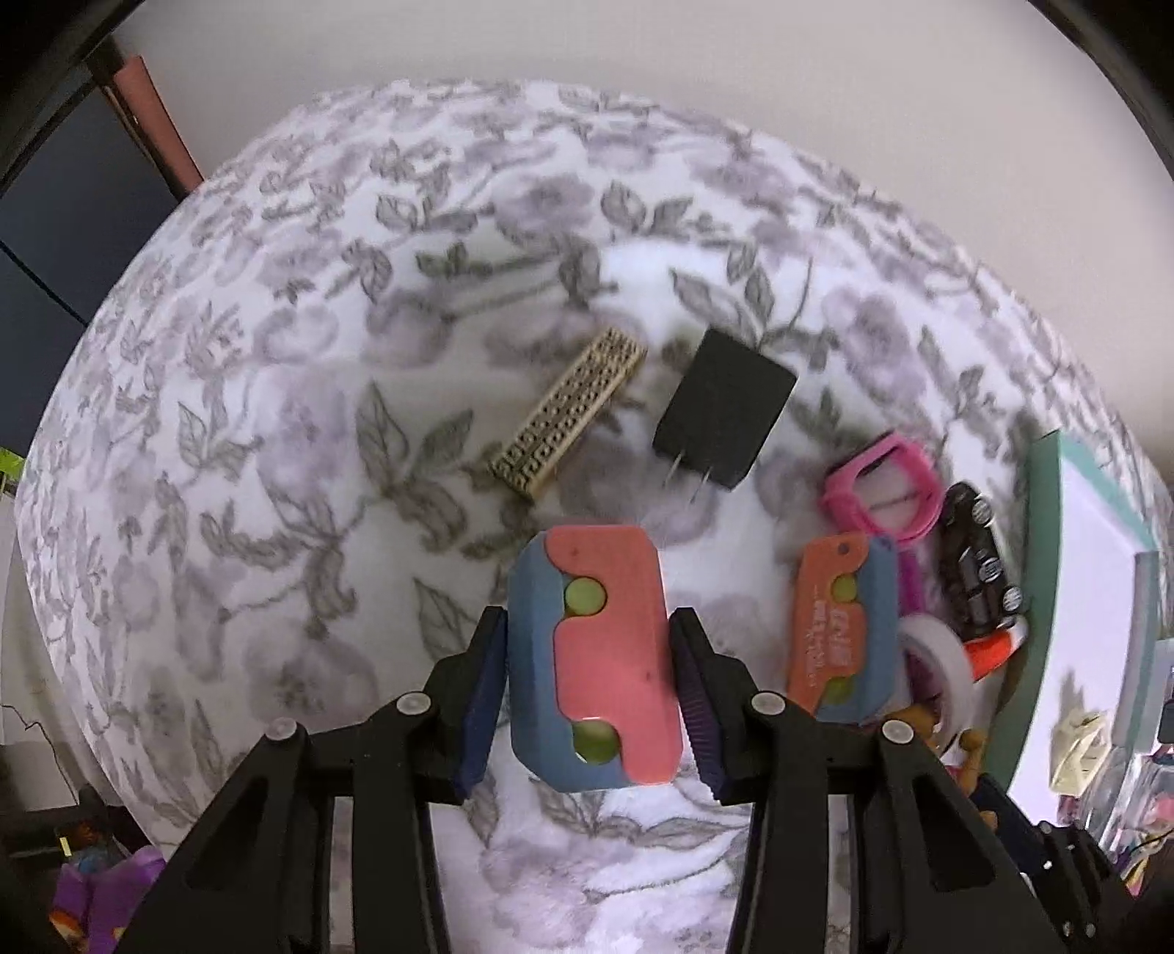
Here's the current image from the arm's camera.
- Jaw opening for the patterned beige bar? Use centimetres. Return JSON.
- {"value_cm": 2.0}
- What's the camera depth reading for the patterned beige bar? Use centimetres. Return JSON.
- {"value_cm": 16.9}
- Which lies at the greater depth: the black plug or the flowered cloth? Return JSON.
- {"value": "flowered cloth"}
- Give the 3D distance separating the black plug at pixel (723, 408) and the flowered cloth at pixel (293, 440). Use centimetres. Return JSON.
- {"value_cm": 19.3}
